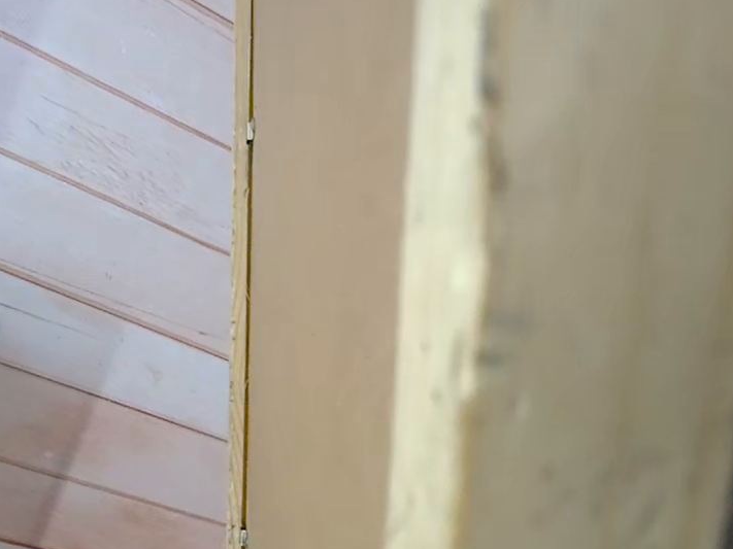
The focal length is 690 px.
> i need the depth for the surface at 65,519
604 mm
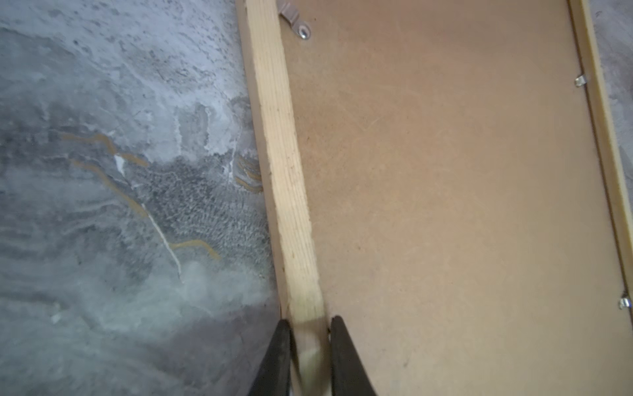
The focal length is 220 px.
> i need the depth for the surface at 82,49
87 mm
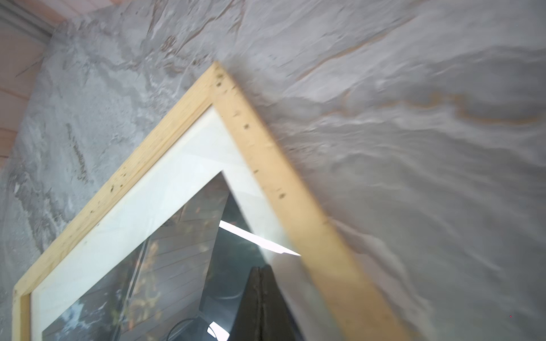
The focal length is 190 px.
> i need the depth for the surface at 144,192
159 mm
